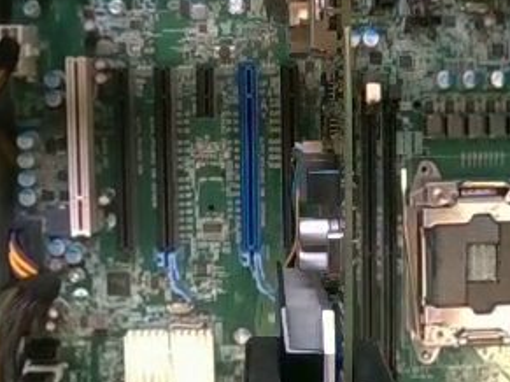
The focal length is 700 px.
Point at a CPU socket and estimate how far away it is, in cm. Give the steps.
Position in the image: (482, 237)
Edge pixels: (481, 181), (481, 344)
Size in the image = 344 - 181 = 163 px
True size ≈ 8.2 cm
Distance = focal length * true size / size in the image = 700 * 8.2 / 163 = 35.2 cm
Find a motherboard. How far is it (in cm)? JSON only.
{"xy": [482, 109], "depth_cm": 34.0}
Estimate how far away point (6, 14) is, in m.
0.335
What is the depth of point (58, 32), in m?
0.336
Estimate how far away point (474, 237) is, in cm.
34.3
